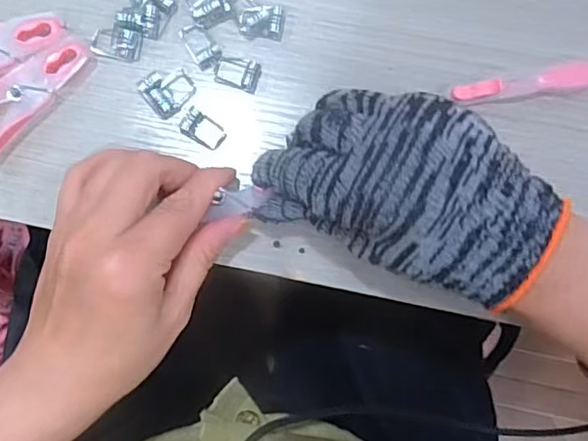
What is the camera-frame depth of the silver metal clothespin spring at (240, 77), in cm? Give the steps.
Opposite edges: (215, 65), (259, 80)
True size across the line of sight ≈ 2.4 cm
Size in the image = √((259 - 215)² + (80 - 65)²) = 46 px
Focal length ≈ 570 px
Depth = focal length · true size / size in the image = 570 · 2.4 / 46 = 29.7 cm
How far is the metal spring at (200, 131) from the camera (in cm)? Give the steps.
Opposite edges: (182, 117), (221, 144)
True size across the line of sight ≈ 2.5 cm
Size in the image = √((221 - 182)² + (144 - 117)²) = 47 px
Depth = focal length · true size / size in the image = 570 · 2.5 / 47 = 30.3 cm
